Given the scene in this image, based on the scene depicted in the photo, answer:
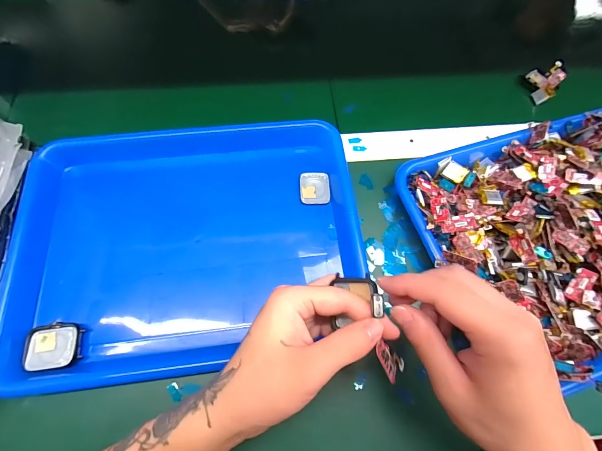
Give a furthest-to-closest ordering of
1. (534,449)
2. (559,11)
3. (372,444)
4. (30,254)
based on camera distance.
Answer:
(559,11) → (30,254) → (372,444) → (534,449)

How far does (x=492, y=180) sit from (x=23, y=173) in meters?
0.498

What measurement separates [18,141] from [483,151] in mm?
506

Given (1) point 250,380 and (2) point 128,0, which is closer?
(1) point 250,380

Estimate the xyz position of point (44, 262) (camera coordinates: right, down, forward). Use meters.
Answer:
(-0.256, 0.037, 0.306)

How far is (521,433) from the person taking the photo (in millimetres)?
167

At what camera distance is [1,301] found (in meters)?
0.270

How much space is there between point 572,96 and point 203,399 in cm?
147.4

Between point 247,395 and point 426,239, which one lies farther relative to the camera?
point 426,239

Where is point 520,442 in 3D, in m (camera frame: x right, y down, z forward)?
(0.120, 0.119, 0.168)

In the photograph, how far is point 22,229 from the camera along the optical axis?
0.970ft

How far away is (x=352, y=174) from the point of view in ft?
1.186

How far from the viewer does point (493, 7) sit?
1.619 metres

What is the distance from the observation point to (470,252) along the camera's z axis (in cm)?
29.2

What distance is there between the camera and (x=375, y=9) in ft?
4.225

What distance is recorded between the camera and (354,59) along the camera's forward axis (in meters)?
1.411

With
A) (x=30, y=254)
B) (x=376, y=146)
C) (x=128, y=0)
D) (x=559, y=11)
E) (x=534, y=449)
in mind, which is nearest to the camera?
(x=534, y=449)

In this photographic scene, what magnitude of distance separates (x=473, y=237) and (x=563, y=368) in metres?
0.125

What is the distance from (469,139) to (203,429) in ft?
1.319

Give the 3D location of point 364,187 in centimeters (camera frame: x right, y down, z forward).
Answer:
(7.3, -4.5, 35.6)

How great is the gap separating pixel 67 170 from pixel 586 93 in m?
1.488

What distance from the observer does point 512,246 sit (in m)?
0.294
